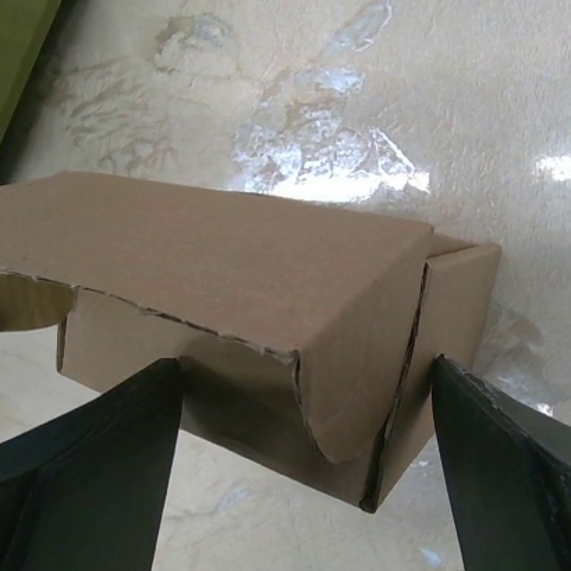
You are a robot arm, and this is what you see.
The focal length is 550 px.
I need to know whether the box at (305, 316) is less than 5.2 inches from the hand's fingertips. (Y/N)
Y

